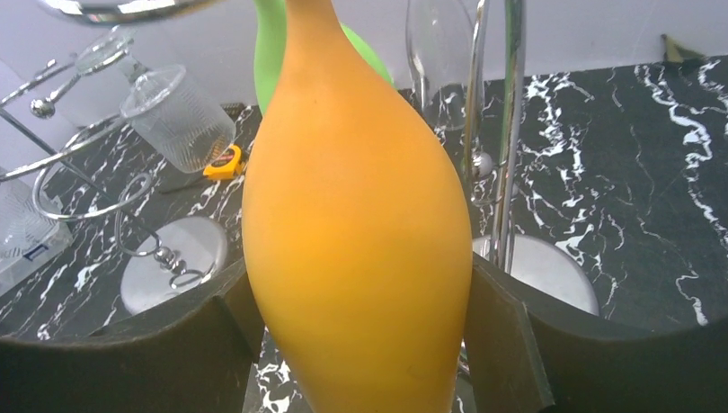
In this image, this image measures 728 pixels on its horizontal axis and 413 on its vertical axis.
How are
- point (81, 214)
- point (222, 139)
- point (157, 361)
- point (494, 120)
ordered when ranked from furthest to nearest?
point (81, 214)
point (494, 120)
point (222, 139)
point (157, 361)

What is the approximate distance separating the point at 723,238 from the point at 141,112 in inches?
19.88

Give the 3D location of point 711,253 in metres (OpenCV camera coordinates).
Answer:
(0.303, 0.041, 0.330)

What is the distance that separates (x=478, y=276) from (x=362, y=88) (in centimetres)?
5.8

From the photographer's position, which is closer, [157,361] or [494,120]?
[157,361]

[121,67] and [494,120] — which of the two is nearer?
[121,67]

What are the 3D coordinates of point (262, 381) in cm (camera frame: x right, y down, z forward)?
(-9.7, 16.7, 37.3)

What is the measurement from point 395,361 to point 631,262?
13.32 inches

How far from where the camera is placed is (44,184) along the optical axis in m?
0.725

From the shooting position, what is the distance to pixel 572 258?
34.4cm

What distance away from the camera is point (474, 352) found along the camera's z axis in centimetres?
11.1

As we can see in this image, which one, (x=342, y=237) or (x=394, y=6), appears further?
(x=394, y=6)

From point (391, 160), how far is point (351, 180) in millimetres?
10

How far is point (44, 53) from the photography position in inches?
28.19

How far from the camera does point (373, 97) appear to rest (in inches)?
3.52

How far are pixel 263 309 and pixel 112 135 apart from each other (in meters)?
0.835

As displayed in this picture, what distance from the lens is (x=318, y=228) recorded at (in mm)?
87

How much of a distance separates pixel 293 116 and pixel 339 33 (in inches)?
0.83

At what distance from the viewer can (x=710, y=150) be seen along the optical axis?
0.391 m

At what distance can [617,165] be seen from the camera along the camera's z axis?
1.350 ft

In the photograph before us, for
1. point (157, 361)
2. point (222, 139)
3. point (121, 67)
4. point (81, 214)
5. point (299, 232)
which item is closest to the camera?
point (157, 361)

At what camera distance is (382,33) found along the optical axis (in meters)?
0.552

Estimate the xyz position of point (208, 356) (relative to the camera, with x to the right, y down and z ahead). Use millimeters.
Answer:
(-34, 33, 85)
